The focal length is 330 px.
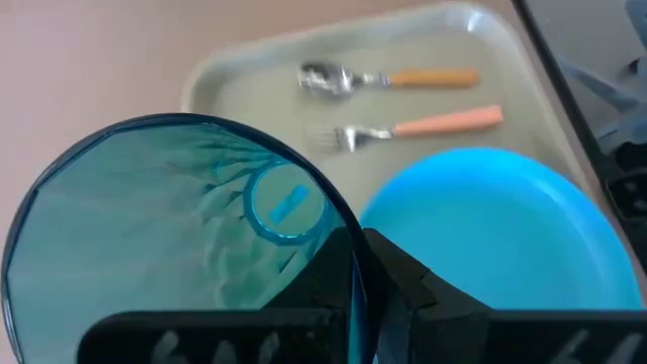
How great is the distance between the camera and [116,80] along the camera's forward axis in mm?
297

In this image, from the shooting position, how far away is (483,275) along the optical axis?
278 millimetres

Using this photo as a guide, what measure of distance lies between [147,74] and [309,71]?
0.489 ft

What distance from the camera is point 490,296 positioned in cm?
27.5

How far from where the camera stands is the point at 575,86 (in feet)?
1.041

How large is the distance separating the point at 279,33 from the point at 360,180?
159 millimetres

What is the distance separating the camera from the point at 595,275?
0.262 m

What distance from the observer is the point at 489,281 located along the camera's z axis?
277 mm

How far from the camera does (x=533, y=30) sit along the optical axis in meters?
0.324

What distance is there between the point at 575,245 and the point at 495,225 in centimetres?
6.3

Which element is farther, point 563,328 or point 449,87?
point 449,87

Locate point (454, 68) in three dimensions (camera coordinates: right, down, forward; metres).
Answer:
(0.123, -0.113, 0.314)

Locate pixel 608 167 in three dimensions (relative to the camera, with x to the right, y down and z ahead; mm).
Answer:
(259, -17, 299)

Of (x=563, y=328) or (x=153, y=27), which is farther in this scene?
(x=153, y=27)

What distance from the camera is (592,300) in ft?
0.864

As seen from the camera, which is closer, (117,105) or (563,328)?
(563,328)

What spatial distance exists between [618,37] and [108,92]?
503 millimetres

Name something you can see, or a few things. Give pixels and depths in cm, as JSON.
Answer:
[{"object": "fork", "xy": [405, 127], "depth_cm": 29.4}]
